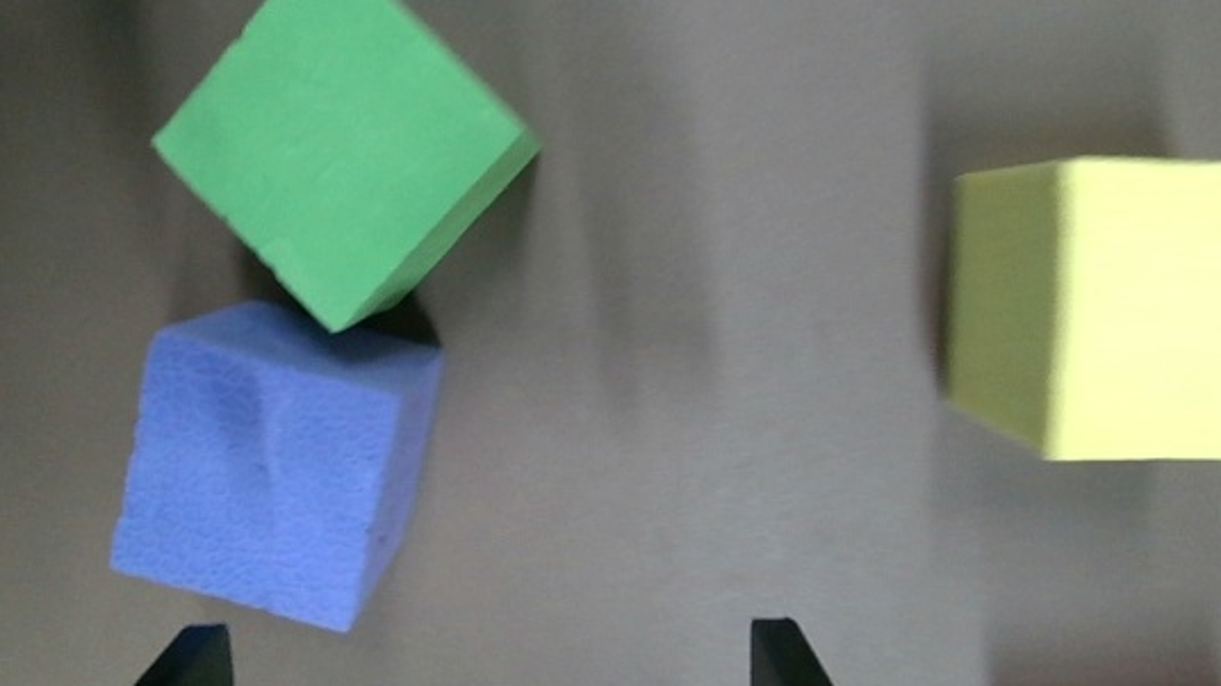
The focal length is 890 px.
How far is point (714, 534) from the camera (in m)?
0.252
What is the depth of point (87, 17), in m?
0.245
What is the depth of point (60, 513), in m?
0.262
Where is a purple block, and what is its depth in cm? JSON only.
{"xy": [285, 472], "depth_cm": 19.5}
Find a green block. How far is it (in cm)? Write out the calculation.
Location: (347, 151)
Endpoints: (241, 238), (439, 36)
Size in pixels = √((439 − 241)² + (238 − 36)²) = 283 px
Physical size ≈ 6.0 cm
Distance from the camera = focal length × physical size ÷ size in pixels = 890 × 6.0 ÷ 283 = 18.9 cm
